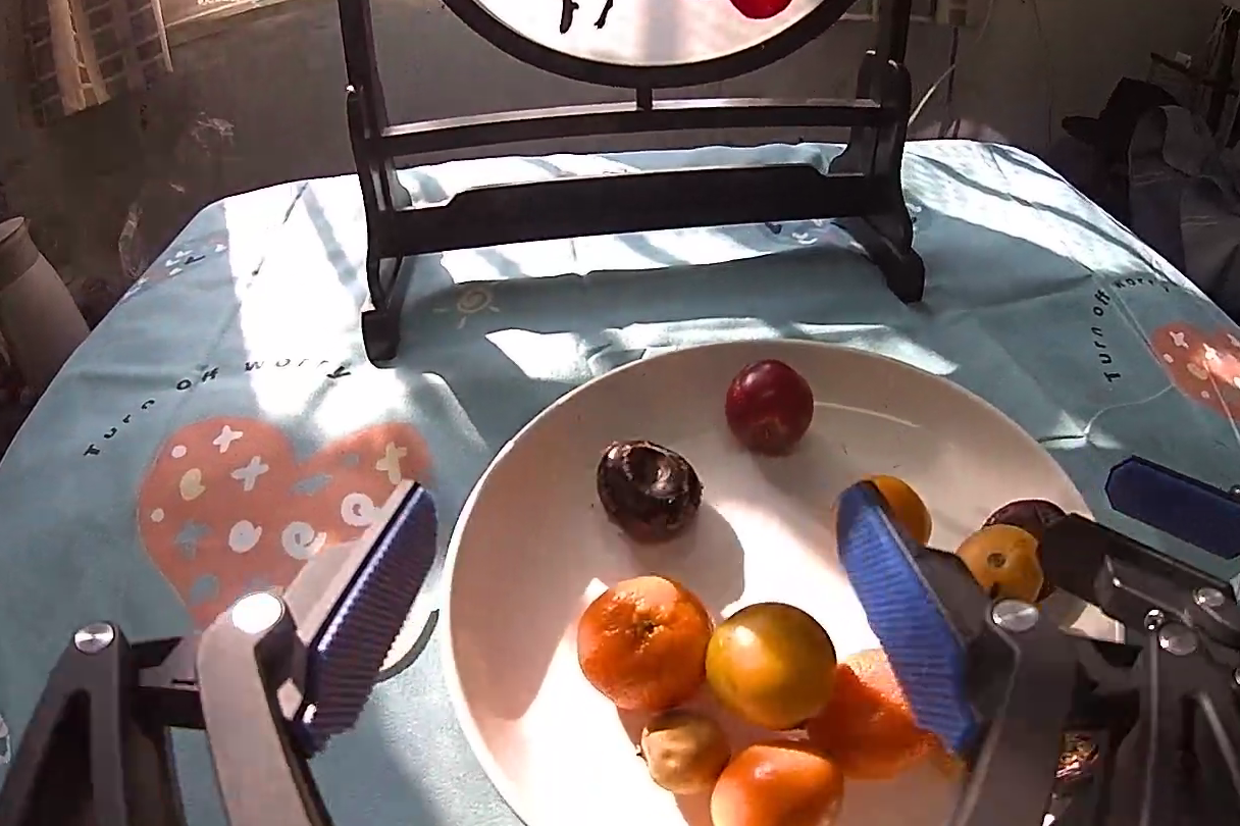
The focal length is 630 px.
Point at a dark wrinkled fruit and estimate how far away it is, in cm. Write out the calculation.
Pixel: (648, 491)
Endpoints: (597, 473), (696, 513)
Size in the image = √((696 - 597)² + (513 - 473)²) = 107 px
Real size ≈ 4.3 cm
Distance from the camera = focal length · real size / size in the image = 630 · 4.3 / 107 = 25.3 cm
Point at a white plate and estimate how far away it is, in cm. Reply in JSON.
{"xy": [533, 776], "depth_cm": 14.8}
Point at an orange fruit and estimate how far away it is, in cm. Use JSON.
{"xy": [875, 705], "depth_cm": 15.1}
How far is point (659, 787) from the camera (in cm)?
16.0
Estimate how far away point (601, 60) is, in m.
0.359
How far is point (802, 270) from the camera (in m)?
0.415
